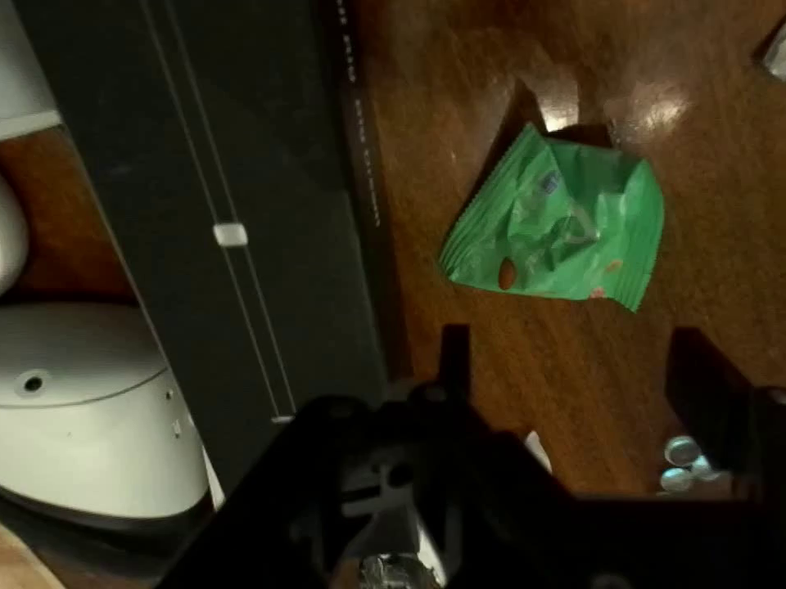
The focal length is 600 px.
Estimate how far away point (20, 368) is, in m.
0.224
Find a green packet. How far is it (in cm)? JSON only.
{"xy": [556, 231], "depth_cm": 23.8}
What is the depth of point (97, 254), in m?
0.285
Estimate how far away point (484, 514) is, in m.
0.086
